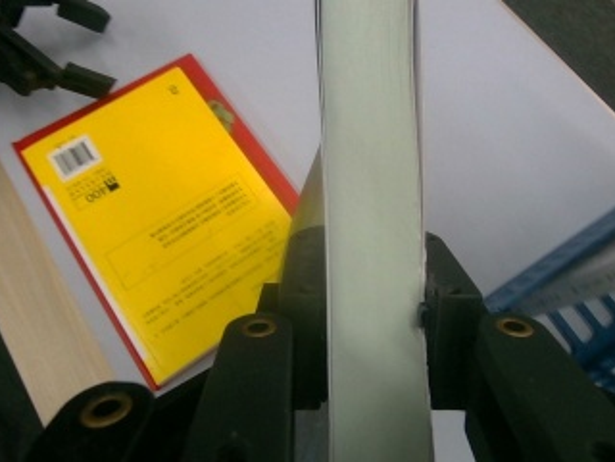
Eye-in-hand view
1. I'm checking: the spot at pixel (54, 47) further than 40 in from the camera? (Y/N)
N
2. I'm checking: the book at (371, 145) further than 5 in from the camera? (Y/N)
N
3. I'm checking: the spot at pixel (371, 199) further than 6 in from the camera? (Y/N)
N
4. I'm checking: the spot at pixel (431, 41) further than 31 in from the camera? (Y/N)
N
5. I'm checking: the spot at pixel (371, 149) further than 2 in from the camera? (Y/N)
Y
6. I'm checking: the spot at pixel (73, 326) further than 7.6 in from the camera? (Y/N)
Y
